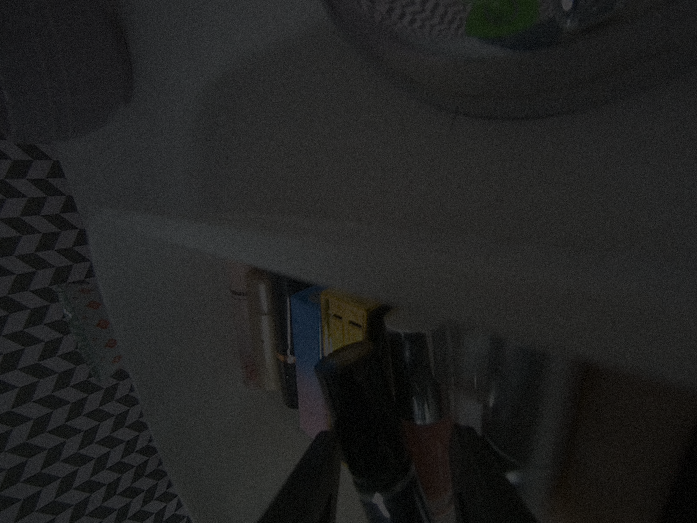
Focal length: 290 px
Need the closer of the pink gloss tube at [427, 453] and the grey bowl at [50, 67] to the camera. The pink gloss tube.
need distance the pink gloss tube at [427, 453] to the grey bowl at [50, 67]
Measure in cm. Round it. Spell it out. Twenty-seven centimetres.
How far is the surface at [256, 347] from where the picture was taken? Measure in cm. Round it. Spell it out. Sixteen centimetres.
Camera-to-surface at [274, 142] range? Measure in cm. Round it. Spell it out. Fourteen centimetres.
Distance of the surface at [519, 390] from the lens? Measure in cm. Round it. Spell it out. Seven centimetres.
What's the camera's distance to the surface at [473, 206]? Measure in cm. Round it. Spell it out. Nine centimetres.
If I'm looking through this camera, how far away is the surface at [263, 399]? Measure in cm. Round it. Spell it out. Twenty-one centimetres.
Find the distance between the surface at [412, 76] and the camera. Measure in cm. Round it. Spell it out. Eight centimetres.
